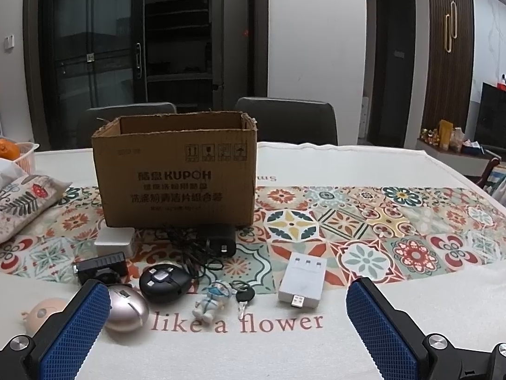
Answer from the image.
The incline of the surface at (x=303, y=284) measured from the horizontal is 1 deg.
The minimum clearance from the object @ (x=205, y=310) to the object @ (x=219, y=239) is 6.2cm.
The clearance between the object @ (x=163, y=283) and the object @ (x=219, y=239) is 5.3cm.
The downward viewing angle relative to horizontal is 26 deg.
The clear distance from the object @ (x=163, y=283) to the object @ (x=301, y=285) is 9.8cm.
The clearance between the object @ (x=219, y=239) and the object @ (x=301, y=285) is 7.2cm.
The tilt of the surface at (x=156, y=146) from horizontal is 89 deg.
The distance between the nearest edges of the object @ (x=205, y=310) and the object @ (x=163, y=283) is 1.9cm.
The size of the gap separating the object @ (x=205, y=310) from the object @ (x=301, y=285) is 5.3cm.
